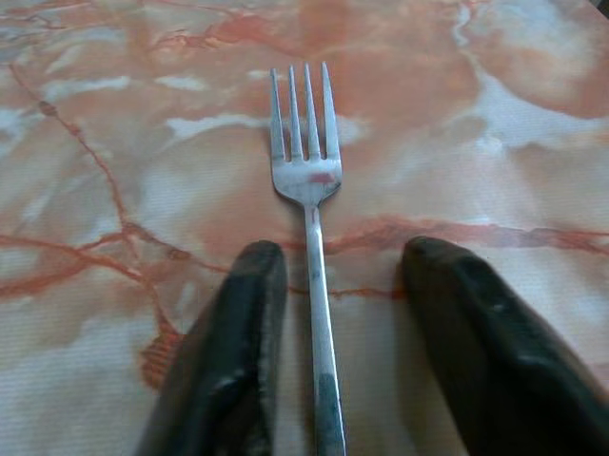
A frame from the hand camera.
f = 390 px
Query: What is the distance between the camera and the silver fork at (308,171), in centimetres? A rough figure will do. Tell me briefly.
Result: The distance between the lens and the silver fork at (308,171) is 13 cm.
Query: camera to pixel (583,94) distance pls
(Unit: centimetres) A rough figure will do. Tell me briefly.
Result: Looking through the camera, pixel (583,94) is about 14 cm away.
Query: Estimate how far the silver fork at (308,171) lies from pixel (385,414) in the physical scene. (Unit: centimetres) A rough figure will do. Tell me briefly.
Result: Straight-line distance, pixel (385,414) to the silver fork at (308,171): 8 cm.
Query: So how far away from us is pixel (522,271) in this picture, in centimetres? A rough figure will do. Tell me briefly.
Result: The range from the camera to pixel (522,271) is 10 cm.
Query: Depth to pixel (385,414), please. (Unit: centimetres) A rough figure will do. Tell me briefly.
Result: Pixel (385,414) is at a depth of 8 cm.
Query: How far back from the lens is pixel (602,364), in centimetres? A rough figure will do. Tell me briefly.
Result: The z-distance from the camera to pixel (602,364) is 9 cm.
